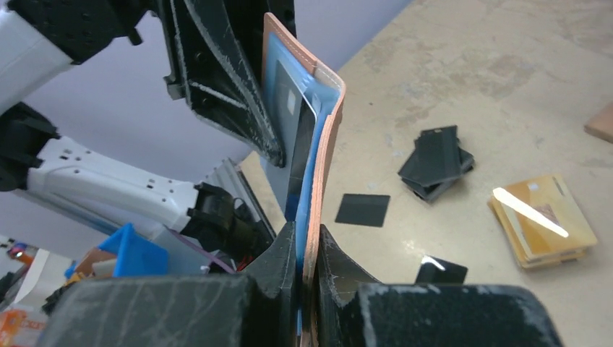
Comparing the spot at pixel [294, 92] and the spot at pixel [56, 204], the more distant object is the spot at pixel [56, 204].
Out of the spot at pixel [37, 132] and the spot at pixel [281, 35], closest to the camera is the spot at pixel [281, 35].
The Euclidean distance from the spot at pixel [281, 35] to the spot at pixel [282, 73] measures 2 centimeters.
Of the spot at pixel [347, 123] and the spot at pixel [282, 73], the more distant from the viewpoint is the spot at pixel [347, 123].
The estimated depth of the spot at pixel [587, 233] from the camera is 30 centimeters.
